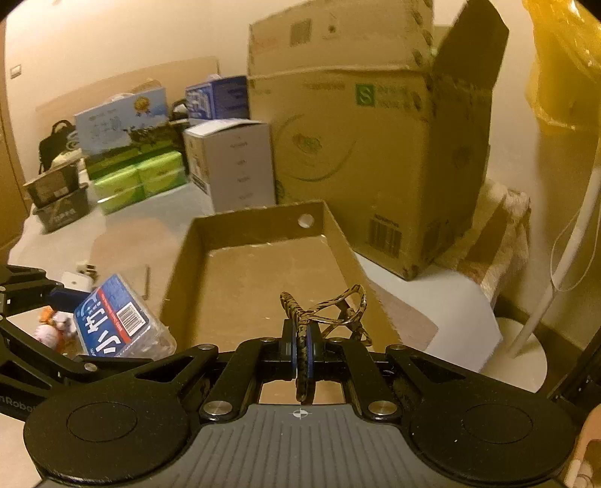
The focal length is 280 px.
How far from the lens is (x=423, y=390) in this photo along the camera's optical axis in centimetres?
6.0

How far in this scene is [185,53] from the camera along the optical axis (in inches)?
56.11

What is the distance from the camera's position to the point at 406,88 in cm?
24.6

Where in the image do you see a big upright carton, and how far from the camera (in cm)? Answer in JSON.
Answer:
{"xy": [372, 150], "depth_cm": 32.4}

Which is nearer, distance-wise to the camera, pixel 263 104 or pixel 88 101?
pixel 263 104

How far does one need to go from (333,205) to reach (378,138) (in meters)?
0.14

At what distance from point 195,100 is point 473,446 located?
75.5 centimetres

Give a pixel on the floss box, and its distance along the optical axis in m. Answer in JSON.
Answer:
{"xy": [120, 323], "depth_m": 0.145}

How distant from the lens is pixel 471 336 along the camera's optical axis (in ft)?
0.99

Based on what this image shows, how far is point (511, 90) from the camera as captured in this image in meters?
0.53

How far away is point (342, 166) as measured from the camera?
377mm

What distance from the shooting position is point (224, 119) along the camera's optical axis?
52.2 cm

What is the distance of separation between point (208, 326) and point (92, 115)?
668 millimetres

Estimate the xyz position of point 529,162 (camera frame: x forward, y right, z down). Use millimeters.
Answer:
(590, 679, -289)

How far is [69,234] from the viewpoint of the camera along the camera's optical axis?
1.827ft

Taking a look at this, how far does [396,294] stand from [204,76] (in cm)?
199.2

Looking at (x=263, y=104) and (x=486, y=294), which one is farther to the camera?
(x=263, y=104)

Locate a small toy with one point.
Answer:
(53,327)

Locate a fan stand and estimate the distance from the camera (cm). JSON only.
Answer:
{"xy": [526, 349], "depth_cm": 68.3}

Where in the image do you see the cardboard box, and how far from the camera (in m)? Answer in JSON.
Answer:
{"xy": [259, 278], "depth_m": 0.393}

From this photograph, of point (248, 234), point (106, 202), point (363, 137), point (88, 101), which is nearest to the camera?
point (363, 137)

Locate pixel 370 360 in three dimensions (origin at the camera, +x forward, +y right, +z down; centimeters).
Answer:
(7.9, 2.1, 3.0)

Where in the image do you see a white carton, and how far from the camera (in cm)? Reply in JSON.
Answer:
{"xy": [233, 161], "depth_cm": 46.9}
